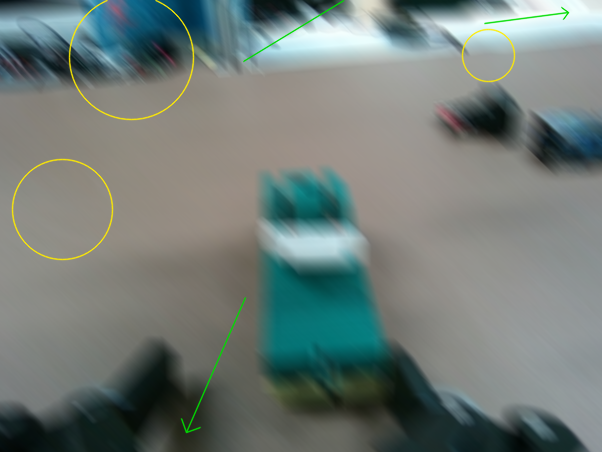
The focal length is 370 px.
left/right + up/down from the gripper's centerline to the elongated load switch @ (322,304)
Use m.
The move is 0.018 m right and 0.034 m up.
